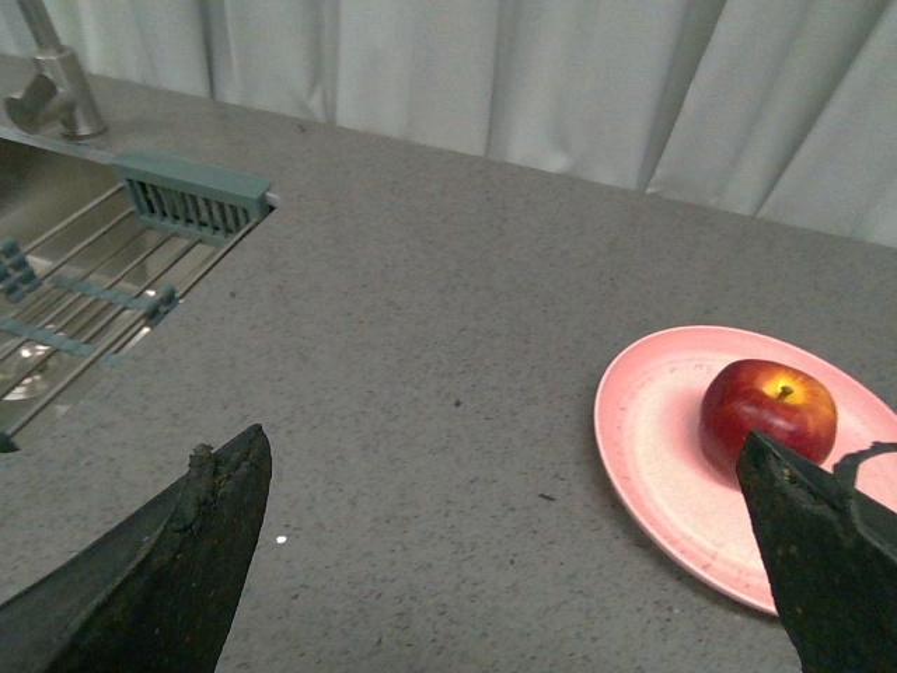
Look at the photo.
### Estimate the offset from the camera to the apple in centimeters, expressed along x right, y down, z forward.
(19.5, 3.1, 34.2)

